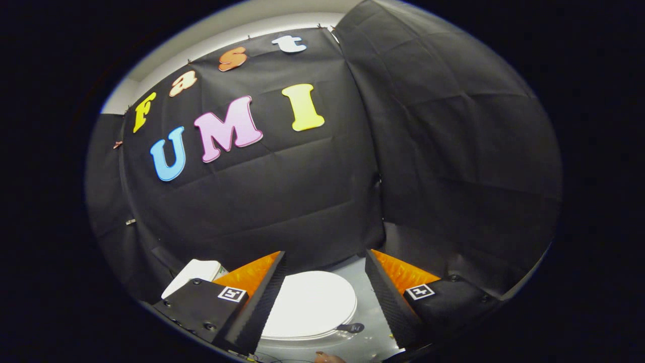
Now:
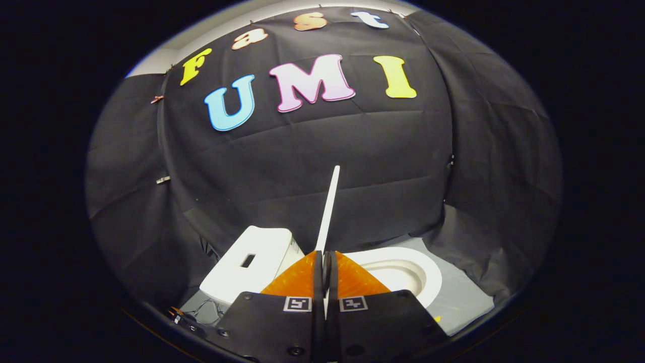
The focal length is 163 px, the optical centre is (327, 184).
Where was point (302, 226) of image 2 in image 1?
[246, 261]
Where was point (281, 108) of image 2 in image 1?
[205, 158]
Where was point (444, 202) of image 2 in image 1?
[383, 220]
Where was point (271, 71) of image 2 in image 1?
[195, 122]
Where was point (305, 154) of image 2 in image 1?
[229, 197]
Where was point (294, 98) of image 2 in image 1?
[213, 147]
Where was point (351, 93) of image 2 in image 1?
[259, 135]
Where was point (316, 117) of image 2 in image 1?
[233, 163]
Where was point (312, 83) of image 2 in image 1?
[226, 131]
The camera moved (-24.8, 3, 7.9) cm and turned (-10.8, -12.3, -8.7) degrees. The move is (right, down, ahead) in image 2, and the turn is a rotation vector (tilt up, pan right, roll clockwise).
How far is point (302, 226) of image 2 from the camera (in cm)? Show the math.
Same point in image 1: (246, 261)
Lens distortion: too large to triangulate
Estimated depth ≈ 100.1 cm
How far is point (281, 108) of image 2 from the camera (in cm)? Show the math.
Same point in image 1: (205, 158)
Lens distortion: too large to triangulate
Estimated depth ≈ 67.8 cm
